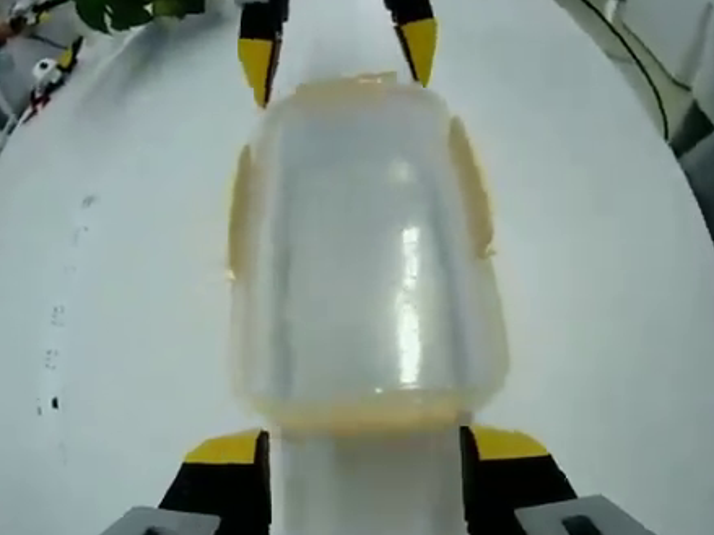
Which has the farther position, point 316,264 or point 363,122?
point 363,122

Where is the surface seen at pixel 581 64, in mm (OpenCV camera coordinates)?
(251, -231, 277)

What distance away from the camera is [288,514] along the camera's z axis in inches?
6.17

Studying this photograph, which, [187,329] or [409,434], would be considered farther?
[187,329]

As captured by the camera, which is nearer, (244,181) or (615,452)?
(615,452)

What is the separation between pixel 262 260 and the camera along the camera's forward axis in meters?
0.223

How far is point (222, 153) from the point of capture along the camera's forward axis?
0.270m

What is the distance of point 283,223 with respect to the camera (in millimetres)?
233

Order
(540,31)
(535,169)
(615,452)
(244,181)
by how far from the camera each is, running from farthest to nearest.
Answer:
1. (540,31)
2. (244,181)
3. (535,169)
4. (615,452)

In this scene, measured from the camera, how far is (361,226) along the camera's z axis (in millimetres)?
224

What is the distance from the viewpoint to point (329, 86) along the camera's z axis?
0.288 metres

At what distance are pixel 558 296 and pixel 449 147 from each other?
0.440 ft

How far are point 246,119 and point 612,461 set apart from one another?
1.273 feet

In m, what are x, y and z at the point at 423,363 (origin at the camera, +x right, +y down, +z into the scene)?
(0.037, 0.054, 0.185)

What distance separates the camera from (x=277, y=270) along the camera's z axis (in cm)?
21.9

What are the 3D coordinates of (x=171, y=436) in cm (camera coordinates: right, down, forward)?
(-12.1, 10.9, 18.2)

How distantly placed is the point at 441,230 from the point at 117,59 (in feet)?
2.171

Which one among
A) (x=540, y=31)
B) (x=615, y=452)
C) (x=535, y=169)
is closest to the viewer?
(x=615, y=452)

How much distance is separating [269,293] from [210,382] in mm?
69

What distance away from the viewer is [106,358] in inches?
8.19

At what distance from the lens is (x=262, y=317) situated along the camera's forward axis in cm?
20.7

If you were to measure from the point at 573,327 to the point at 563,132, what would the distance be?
0.169 metres

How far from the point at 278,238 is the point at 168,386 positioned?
127 mm
